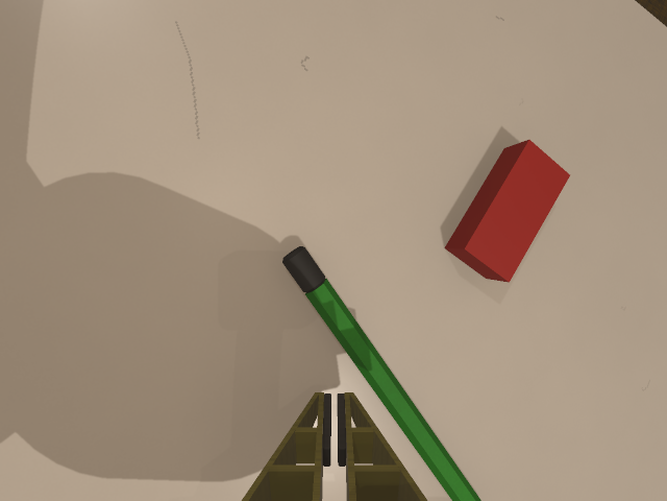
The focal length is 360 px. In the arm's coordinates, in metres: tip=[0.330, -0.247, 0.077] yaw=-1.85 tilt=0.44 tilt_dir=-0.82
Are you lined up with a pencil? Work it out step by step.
Pencil: at (377, 373)
Where the gripper would land: (327, 389)
Offset right in the image ≈ 0.016 m
Offset up in the image ≈ 0.008 m
Image right, in the arm's axes = (cos(yaw), sin(yaw)) = (cos(-1.85), sin(-1.85)) = (-0.276, -0.961)
Image up, in the arm's axes = (-sin(yaw), cos(yaw)) = (0.961, -0.276)
Move = offset right × image right + offset up × image up = 0.016 × (-0.276, -0.961) + 0.008 × (0.961, -0.276) = (0.003, -0.018) m
Goal = tip + move = (0.330, -0.247) + (0.003, -0.018) = (0.333, -0.265) m
Length of the move = √(0.003² + (-0.018)²) = 0.018 m
Lined up (within 0.02 m)? 0.018 < 0.02, so yes
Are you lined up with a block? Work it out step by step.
Block: at (508, 211)
Where the gripper would land: (327, 389)
Offset right in the image ≈ 0.063 m
Offset up in the image ≈ 0.064 m
Image right, in the arm's axes = (cos(yaw), sin(yaw)) = (cos(-1.85), sin(-1.85)) = (-0.276, -0.961)
Image up, in the arm's axes = (-sin(yaw), cos(yaw)) = (0.961, -0.276)
Move = offset right × image right + offset up × image up = 0.063 × (-0.276, -0.961) + 0.064 × (0.961, -0.276) = (0.044, -0.078) m
Goal = tip + move = (0.330, -0.247) + (0.044, -0.078) = (0.374, -0.325) m
Length of the move = √(0.044² + (-0.078)²) = 0.090 m
Lined up (within 0.02 m)? 0.090 ≥ 0.02, so no
